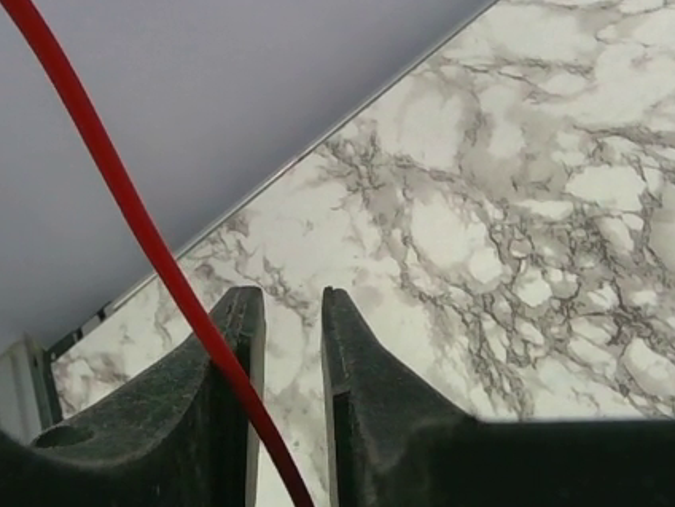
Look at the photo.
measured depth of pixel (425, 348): 486 millimetres
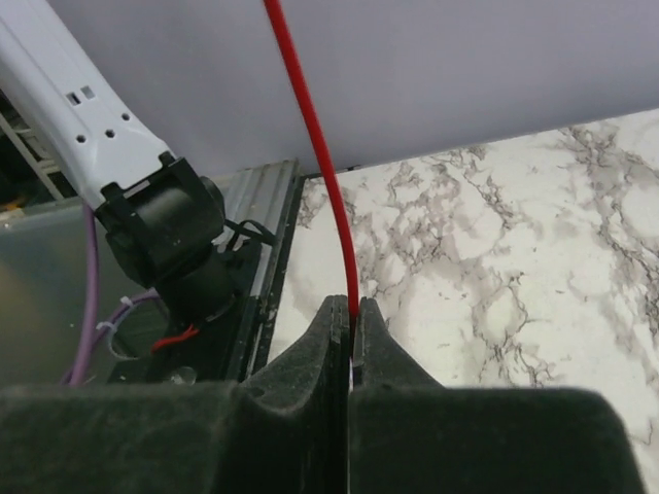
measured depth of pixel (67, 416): 34 millimetres
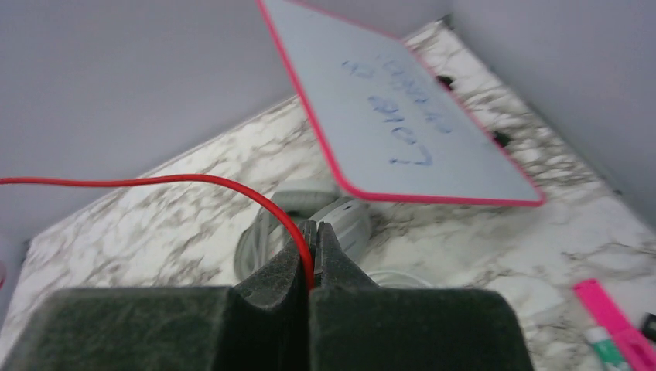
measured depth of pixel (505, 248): 422 millimetres
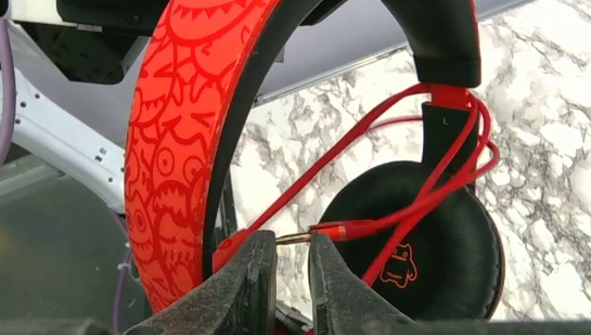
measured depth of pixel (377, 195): 217 millimetres
